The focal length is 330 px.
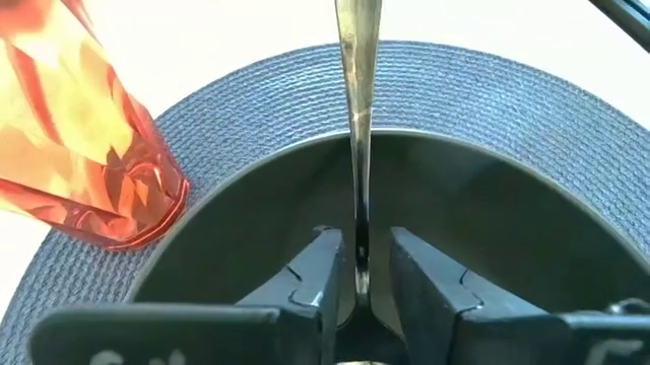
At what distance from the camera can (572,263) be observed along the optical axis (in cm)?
10.3

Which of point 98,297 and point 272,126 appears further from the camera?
point 272,126

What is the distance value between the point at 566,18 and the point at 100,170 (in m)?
0.35

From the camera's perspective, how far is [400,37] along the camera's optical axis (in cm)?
27.3

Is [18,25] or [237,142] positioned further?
[237,142]

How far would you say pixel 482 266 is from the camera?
123mm

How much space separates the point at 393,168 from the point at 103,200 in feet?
0.42

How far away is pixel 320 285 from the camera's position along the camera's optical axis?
0.07m

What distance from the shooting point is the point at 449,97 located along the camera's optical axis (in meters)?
0.23

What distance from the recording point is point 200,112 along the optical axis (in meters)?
0.23

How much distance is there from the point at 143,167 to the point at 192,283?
8.1 centimetres

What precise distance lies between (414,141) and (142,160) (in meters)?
0.13

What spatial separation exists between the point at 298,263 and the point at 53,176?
109 mm

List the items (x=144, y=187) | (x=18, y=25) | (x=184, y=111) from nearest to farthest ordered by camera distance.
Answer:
1. (x=18, y=25)
2. (x=144, y=187)
3. (x=184, y=111)

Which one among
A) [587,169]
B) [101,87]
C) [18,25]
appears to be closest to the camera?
[18,25]

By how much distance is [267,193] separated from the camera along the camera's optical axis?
11.8 centimetres

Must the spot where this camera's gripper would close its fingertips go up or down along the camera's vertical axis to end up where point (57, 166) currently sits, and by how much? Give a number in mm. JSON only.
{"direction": "up", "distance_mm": 26}

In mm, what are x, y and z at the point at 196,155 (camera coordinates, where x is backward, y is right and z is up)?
(-212, -85, 19)

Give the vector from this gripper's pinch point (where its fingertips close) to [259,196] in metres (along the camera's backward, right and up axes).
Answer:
(-0.007, -0.034, 0.015)

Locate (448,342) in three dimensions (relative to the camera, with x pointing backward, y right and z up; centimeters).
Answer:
(-6.3, 2.3, -3.0)

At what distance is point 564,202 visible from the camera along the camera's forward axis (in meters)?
0.10

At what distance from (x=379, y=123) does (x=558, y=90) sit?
0.417 feet

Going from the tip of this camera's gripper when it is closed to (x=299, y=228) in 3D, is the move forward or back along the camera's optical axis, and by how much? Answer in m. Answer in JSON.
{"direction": "forward", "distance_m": 0.022}

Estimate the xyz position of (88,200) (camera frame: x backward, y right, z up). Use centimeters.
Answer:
(-14.2, -10.4, -0.6)

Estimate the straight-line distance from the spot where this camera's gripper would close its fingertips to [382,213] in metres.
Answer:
0.02

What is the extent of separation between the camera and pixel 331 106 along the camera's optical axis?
229 mm

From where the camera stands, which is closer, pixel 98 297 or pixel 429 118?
pixel 98 297
